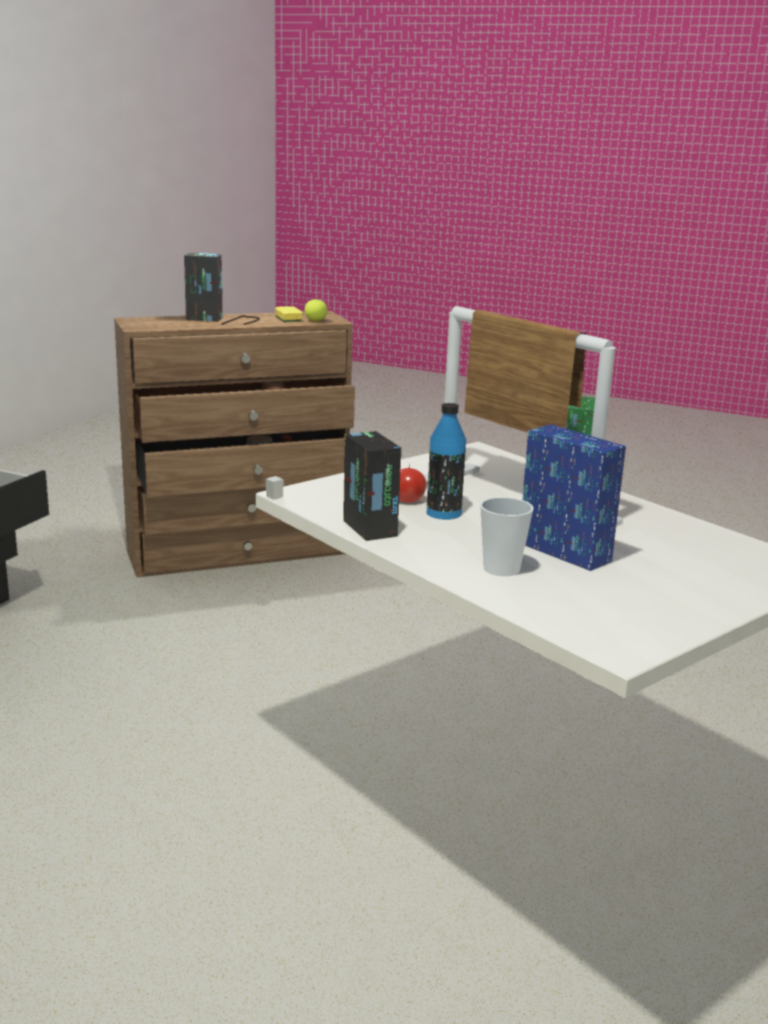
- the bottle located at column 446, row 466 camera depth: 6.2 feet
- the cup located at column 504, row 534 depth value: 5.5 feet
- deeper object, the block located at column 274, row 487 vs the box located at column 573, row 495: the block
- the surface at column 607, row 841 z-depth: 6.9 feet
